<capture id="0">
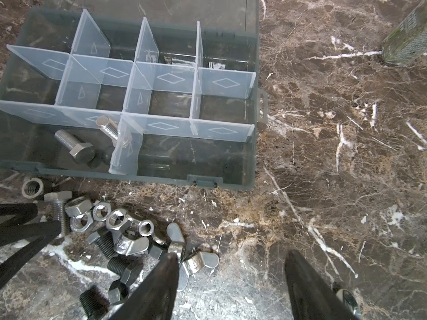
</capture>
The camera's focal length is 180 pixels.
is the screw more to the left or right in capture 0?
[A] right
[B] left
[B] left
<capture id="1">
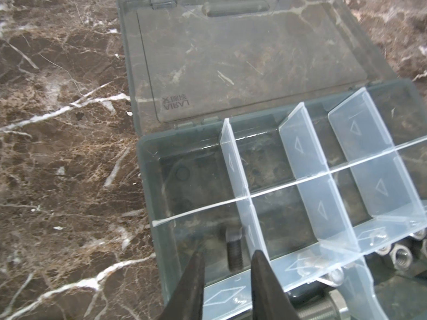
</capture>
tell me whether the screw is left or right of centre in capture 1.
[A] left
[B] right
[B] right
